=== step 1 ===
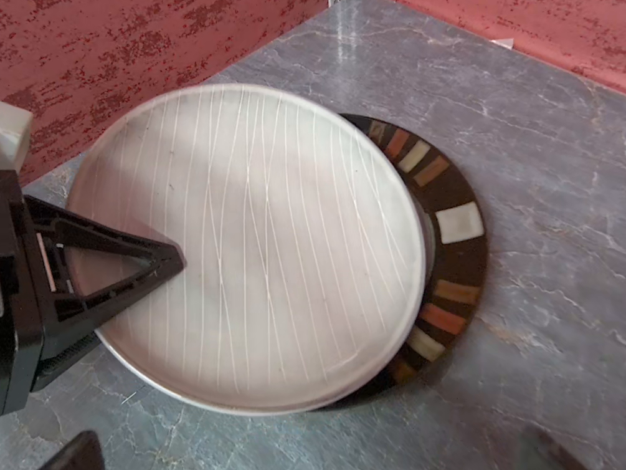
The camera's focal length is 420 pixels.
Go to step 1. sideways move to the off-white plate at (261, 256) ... 0.8 inches left
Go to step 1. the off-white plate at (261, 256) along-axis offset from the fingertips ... 6.1 inches
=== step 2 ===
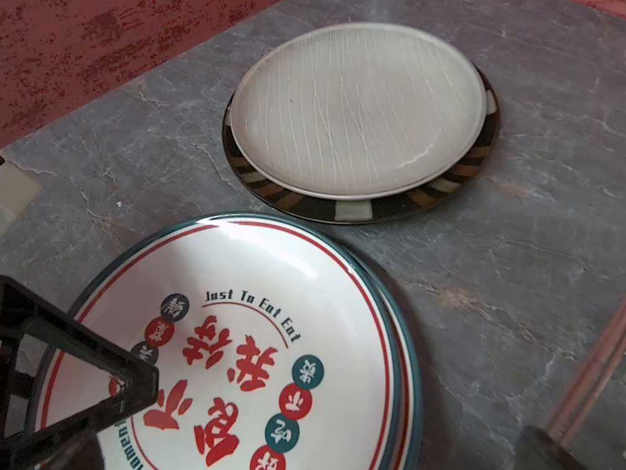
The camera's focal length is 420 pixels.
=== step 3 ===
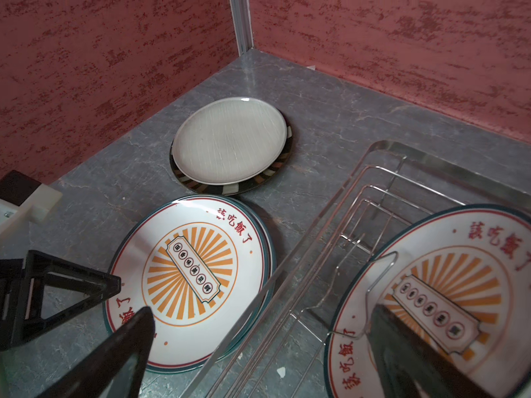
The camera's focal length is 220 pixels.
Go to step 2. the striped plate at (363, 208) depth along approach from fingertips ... 7.9 inches
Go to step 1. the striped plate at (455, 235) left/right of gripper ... Right
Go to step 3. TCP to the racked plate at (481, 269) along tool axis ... 1.9 inches
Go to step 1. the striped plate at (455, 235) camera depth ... 10.9 inches
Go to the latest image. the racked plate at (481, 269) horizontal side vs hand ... Right
